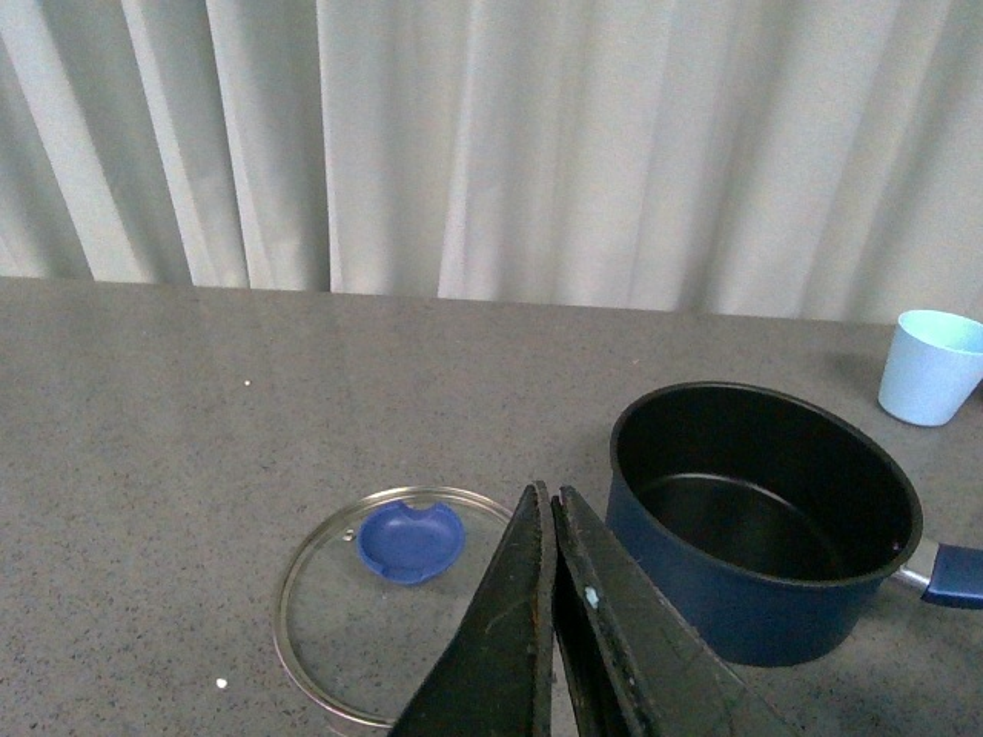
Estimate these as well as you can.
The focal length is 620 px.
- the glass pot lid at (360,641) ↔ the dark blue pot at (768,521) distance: 28.3 cm
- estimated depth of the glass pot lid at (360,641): 33.9 cm
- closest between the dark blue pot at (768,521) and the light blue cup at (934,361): The dark blue pot
